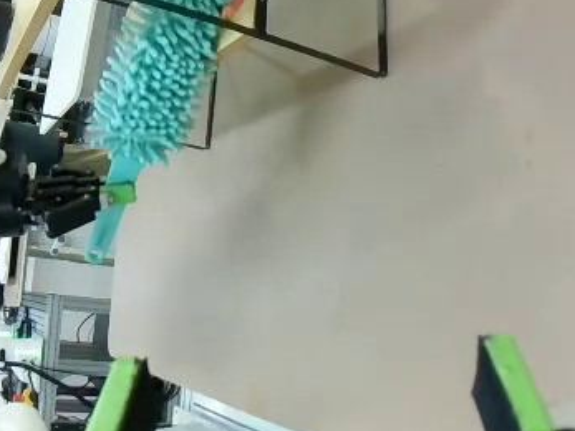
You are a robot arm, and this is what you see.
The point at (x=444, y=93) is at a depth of 54.8 cm.
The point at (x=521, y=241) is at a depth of 45.0 cm.
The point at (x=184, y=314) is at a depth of 100.0 cm.
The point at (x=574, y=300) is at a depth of 39.9 cm.
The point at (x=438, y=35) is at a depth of 56.0 cm.
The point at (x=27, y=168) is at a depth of 55.4 cm.
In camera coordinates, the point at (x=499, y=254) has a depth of 46.7 cm.
